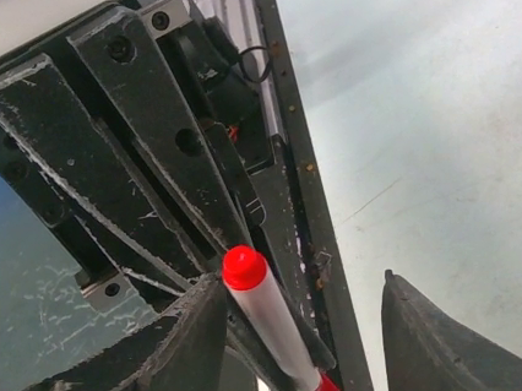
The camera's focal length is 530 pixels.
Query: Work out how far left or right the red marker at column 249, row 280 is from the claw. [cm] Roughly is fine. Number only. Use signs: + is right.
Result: -1
